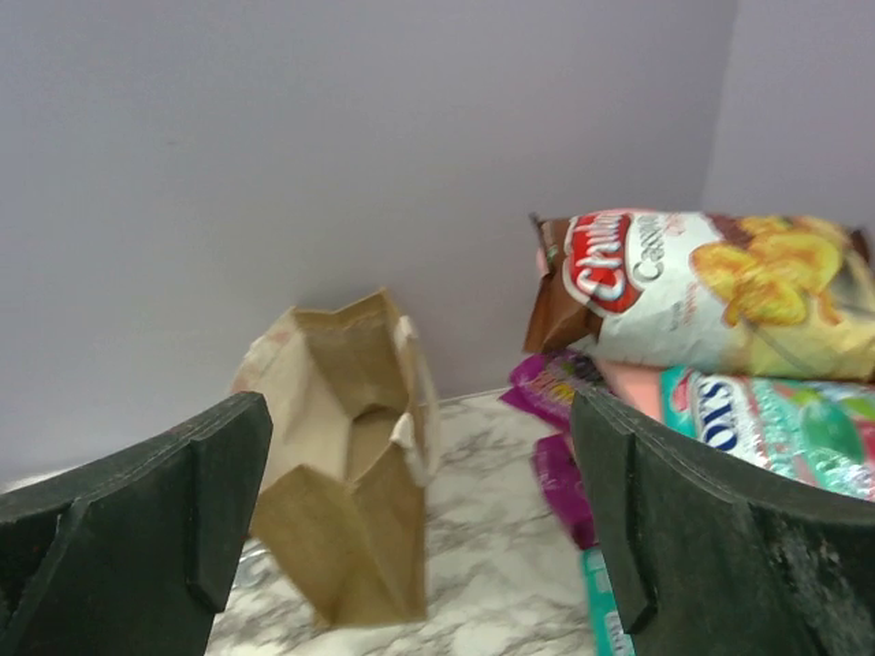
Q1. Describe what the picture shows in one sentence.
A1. Two dark gripper fingers reach over a white marbled surface with a brown paper bag on the left and a pile of colourful snack packages on the right, in front of a plain grey wall.

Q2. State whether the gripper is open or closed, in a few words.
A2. The gripper is open.

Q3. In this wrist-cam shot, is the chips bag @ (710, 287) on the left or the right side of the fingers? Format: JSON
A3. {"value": "right"}

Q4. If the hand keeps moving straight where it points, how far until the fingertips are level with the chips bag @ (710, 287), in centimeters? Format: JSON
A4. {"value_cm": 17.4}

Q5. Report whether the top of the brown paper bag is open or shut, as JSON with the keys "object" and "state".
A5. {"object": "brown paper bag", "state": "open"}

